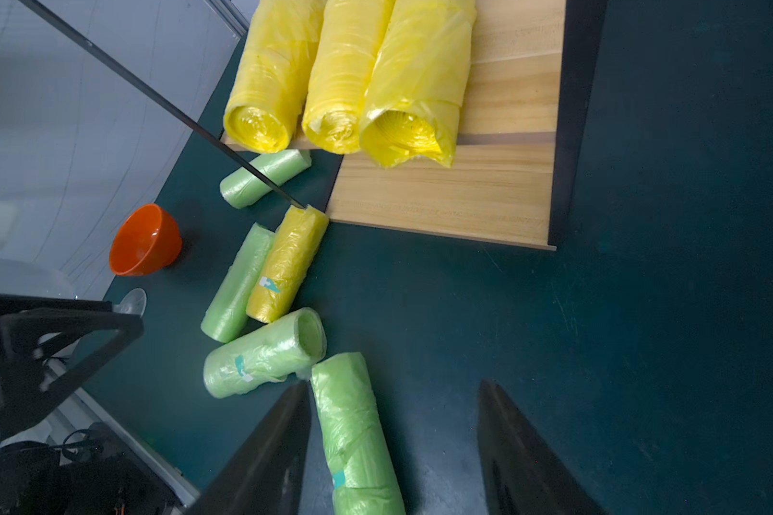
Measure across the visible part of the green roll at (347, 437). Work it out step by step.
Actual span ≈ 5.2 cm
Endpoints: (323, 442), (383, 432)
Apparent span = √((383 - 323)² + (442 - 432)²) = 61 px
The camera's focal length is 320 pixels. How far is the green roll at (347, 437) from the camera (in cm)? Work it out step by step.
Depth = focal length × actual span / apparent span = 320 × 5.2 / 61 = 27.3 cm
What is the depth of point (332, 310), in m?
0.386
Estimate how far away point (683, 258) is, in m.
0.275
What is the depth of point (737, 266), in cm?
25.9
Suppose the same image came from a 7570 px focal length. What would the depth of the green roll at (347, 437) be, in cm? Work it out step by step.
Depth = focal length × actual span / apparent span = 7570 × 5.2 / 61 = 645.3 cm
